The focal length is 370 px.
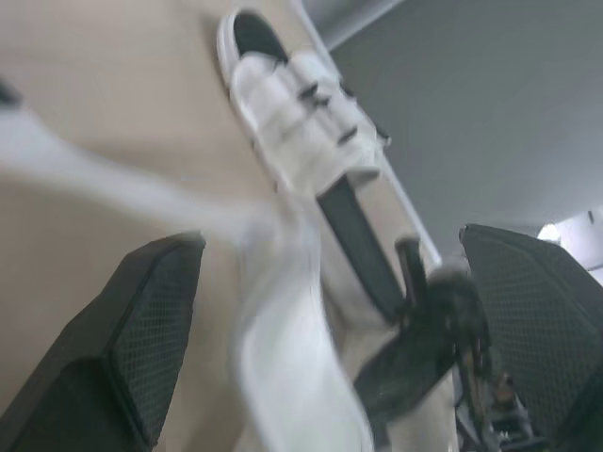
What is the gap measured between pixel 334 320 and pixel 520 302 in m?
0.20

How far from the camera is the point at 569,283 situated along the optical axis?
0.211 feet

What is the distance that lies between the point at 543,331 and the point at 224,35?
271 millimetres

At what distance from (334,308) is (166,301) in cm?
20.7

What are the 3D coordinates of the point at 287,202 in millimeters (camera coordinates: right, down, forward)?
(-12, -13, 265)

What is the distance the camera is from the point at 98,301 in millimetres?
64

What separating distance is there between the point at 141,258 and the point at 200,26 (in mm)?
275

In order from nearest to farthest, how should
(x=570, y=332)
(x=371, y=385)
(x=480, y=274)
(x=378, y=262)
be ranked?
(x=570, y=332) → (x=480, y=274) → (x=371, y=385) → (x=378, y=262)

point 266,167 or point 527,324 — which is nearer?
point 527,324

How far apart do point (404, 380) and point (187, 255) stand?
0.15 metres

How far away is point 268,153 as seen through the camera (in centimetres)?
26.2

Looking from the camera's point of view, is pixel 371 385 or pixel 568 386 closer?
pixel 568 386

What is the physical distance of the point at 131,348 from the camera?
0.06m

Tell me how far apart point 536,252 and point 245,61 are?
0.751ft

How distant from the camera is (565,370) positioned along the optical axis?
0.06 meters

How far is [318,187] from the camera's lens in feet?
0.84

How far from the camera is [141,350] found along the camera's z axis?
0.211 ft

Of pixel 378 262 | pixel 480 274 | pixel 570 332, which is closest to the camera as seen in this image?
pixel 570 332

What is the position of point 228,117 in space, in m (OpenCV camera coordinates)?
(-0.055, -0.075, 0.267)

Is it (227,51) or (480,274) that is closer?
(480,274)

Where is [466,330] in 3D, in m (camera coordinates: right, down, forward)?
(0.091, 0.062, 0.208)

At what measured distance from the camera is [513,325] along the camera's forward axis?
78mm

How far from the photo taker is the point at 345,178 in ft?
1.01
